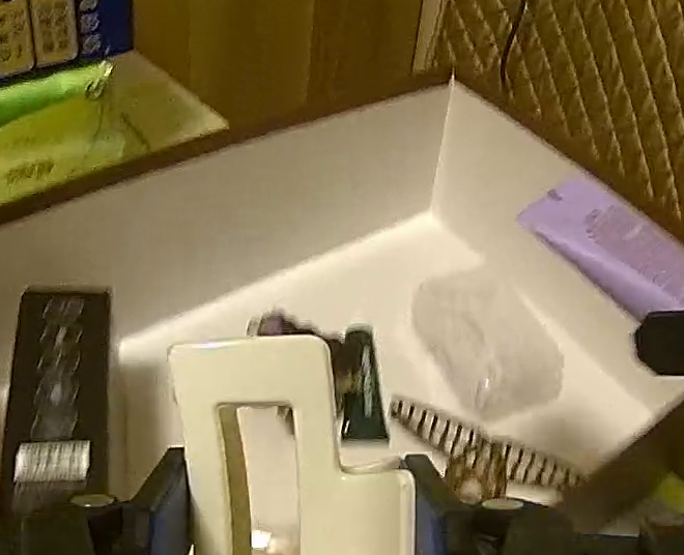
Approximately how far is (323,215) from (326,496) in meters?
0.33

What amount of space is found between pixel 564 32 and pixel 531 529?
77.3 cm

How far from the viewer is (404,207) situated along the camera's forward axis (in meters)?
0.50

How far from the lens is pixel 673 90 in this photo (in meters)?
0.70

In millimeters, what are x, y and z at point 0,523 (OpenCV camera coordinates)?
(-121, 88, 248)

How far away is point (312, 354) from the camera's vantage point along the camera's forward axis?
14.0cm

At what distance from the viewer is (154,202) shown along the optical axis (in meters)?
0.37

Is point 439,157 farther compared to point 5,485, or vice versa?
point 439,157

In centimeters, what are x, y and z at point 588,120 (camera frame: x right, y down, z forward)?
(26.5, -16.8, 79.3)

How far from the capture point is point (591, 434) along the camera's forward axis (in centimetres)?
40.1

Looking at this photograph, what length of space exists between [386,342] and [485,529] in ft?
1.10

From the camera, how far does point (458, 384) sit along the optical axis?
409mm

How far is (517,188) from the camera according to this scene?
1.467ft

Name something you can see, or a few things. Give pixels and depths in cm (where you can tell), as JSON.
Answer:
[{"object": "clear plastic packet", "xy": [488, 344]}, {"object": "striped hair clip", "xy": [483, 453], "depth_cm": 36.1}]

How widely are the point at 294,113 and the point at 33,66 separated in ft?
0.56

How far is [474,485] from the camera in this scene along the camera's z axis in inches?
13.84

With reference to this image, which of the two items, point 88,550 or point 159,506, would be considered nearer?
point 88,550

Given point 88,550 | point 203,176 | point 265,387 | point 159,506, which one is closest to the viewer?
point 88,550
